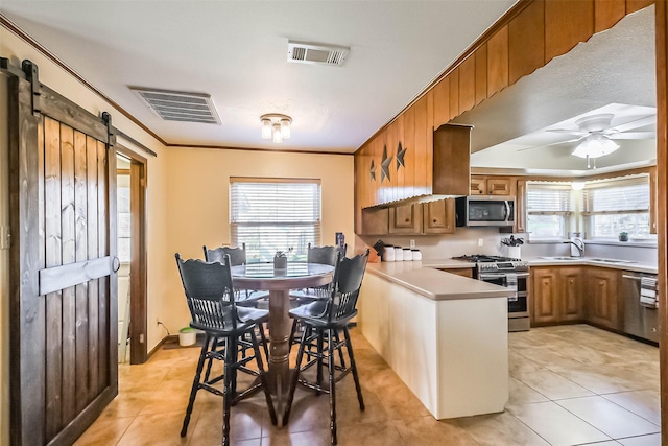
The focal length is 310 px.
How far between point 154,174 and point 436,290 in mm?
3137

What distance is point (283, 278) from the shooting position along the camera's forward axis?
214 cm

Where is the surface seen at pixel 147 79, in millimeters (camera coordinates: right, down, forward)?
(-1281, -983, 2160)

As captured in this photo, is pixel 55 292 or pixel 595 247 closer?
pixel 55 292

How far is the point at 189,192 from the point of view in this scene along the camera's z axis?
3871 millimetres

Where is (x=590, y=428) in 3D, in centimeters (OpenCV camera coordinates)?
(165, 133, 203)

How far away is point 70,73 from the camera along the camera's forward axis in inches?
80.2

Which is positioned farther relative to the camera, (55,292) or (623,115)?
(623,115)

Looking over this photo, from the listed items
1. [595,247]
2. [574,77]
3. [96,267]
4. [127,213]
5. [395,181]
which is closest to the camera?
[574,77]

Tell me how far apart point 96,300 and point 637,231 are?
592 cm

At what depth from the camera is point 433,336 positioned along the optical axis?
7.11 ft

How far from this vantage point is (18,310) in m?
1.58

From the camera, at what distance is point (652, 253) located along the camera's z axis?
376 cm

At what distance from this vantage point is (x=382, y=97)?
2.46m

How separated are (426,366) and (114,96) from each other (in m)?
3.12

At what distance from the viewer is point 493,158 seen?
4406 mm

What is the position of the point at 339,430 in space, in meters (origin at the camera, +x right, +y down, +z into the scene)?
(0.04, 1.34, 2.03)

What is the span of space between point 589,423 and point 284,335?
2.19 meters

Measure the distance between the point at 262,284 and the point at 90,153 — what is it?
1535mm

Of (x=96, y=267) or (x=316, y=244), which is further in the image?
(x=316, y=244)

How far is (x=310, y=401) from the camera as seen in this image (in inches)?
93.7

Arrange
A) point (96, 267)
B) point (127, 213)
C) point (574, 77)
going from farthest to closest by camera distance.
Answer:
point (127, 213)
point (96, 267)
point (574, 77)

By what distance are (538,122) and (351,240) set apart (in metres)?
2.56
